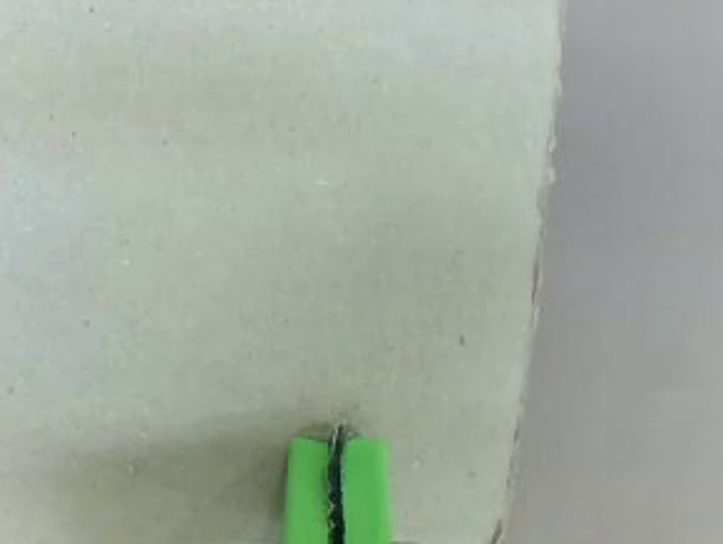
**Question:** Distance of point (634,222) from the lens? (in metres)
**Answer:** 0.252 m.

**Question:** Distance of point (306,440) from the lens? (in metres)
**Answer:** 0.144 m.

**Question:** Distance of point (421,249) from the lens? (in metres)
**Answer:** 0.138 m.

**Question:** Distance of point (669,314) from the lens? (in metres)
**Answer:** 0.261 m.

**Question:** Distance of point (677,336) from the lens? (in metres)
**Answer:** 0.263 m.

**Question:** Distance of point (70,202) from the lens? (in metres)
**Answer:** 0.133 m.

